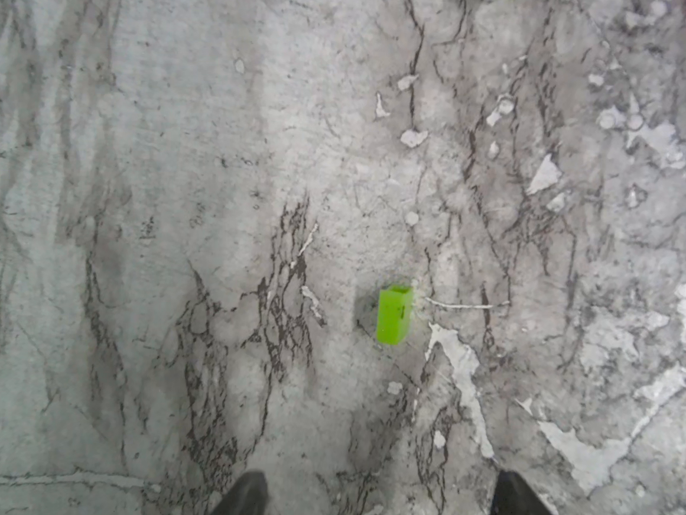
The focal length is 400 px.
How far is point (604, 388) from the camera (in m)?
0.132
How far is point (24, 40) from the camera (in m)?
0.174
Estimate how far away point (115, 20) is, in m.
0.164
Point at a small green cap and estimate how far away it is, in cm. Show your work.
Location: (397, 297)
Edges: (391, 344), (397, 285)
Apparent size = sqrt((397 - 391)^2 + (344 - 285)^2) = 59 px
Actual size: about 1.8 cm
Distance = focal length * actual size / apparent size = 400 * 1.8 / 59 = 12.2 cm
